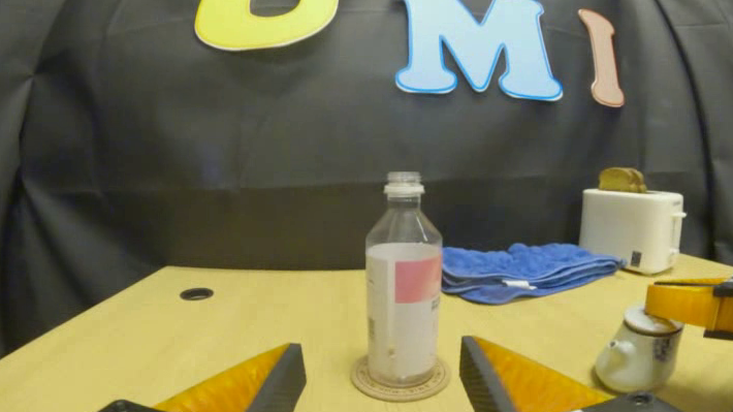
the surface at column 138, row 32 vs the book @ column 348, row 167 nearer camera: Can't see any book.
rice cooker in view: No.
